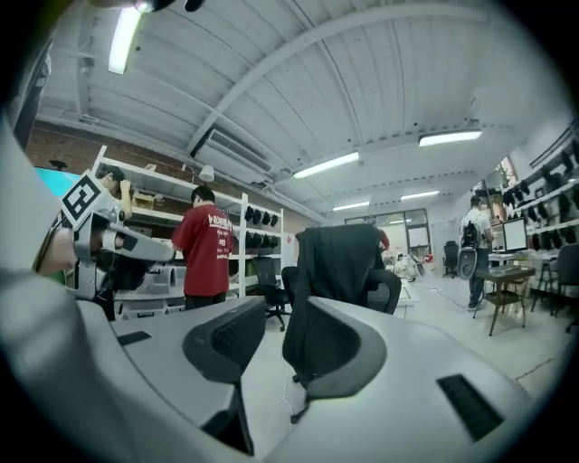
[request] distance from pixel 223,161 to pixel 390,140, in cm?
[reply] 300.1 centimeters
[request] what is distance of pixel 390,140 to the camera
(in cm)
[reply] 184.4 centimeters
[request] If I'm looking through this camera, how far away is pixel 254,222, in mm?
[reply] 2302 millimeters
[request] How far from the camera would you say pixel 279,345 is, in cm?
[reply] 129.2 centimeters
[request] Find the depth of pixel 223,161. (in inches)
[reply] 85.4 inches
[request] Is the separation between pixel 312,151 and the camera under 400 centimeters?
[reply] Yes
